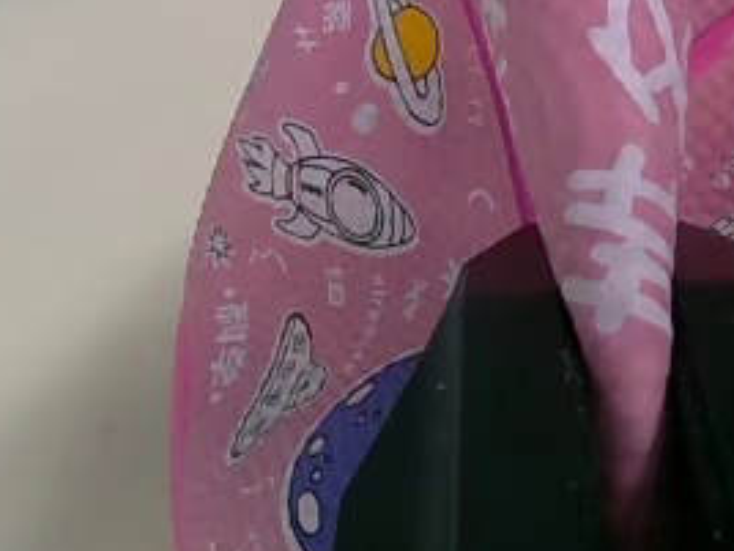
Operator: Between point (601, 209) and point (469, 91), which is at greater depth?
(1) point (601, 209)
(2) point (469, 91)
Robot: 2
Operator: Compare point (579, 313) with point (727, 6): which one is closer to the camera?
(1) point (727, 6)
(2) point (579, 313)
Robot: 2
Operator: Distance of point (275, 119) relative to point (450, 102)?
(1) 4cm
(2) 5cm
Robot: 1
